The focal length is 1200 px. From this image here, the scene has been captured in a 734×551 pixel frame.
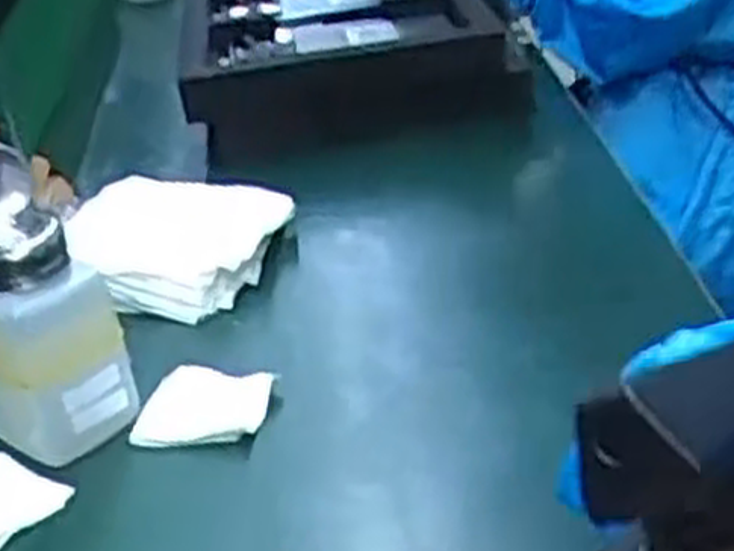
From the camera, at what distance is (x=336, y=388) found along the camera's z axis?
551 millimetres

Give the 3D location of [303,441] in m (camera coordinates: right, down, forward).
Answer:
(-0.027, 0.072, 0.522)

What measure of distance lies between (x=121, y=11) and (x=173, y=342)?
68.0cm

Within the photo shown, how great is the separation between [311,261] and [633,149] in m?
0.45

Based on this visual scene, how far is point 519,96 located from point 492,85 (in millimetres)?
27

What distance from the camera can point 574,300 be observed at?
2.236 feet

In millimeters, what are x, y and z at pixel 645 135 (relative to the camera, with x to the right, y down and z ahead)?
(239, -120, 1022)

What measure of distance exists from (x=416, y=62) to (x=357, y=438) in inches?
13.95

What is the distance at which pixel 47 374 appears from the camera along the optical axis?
0.51 m

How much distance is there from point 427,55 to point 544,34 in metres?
0.17

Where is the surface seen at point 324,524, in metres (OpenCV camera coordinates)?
(-0.017, 0.099, 0.480)

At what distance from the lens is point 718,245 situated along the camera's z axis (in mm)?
956

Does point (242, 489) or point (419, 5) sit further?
point (419, 5)

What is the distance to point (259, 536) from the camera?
1.546 feet

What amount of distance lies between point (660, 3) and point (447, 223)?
0.29 metres

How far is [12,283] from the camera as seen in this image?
50.5 centimetres

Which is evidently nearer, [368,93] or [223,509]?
[223,509]

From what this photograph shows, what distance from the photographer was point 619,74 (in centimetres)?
94.3

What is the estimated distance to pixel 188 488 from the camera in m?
0.50

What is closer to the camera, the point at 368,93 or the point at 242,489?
the point at 242,489

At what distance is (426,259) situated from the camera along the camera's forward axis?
66.0cm

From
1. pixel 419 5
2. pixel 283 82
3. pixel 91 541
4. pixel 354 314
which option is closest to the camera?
pixel 91 541

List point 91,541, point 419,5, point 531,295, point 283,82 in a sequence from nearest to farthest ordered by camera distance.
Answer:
point 91,541, point 531,295, point 283,82, point 419,5
